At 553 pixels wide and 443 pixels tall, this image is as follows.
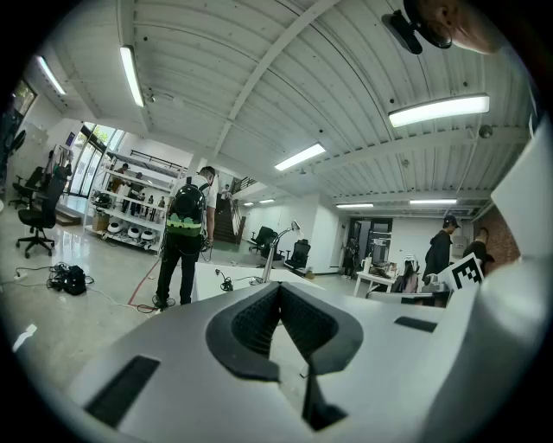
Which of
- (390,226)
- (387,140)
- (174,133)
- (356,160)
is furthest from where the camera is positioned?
(390,226)

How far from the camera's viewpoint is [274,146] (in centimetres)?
249.1

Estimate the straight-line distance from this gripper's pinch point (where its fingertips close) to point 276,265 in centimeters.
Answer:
412.0

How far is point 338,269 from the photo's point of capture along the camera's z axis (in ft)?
16.197

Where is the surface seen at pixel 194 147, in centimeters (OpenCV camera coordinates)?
(-211.8, -186.4, 274.6)

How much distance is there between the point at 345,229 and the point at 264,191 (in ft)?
11.969

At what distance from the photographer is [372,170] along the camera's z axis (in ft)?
7.929

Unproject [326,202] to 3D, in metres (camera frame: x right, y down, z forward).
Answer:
(1.651, -0.623, 4.254)

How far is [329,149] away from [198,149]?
3.124 meters

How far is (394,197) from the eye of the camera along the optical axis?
283.9cm

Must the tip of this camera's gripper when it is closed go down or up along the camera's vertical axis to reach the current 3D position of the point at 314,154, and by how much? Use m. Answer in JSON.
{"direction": "up", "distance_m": 1.113}

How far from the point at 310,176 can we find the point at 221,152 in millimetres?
2503

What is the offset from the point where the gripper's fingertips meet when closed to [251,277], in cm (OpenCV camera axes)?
(-17.9, 31.3, 67.7)

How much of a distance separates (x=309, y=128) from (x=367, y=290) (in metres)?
4.305

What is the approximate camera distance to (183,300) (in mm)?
1056

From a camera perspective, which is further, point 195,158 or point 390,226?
point 390,226

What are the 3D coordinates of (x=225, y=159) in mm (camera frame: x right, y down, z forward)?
(-1437, -1660, 3230)

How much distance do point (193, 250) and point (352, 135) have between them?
2722mm

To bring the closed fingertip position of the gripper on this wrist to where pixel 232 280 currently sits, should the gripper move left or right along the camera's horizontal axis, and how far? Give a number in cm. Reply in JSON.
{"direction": "left", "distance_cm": 26.0}

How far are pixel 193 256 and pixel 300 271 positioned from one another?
317.4 centimetres

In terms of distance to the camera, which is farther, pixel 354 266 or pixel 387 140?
pixel 354 266

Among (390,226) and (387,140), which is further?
(390,226)

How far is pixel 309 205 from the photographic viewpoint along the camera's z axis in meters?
4.244

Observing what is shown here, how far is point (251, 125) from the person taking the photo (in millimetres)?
2052

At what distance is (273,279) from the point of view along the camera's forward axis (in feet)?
2.844

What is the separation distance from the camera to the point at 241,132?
226.9 centimetres

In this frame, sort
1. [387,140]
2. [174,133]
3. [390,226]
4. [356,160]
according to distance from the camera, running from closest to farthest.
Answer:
[387,140], [356,160], [174,133], [390,226]
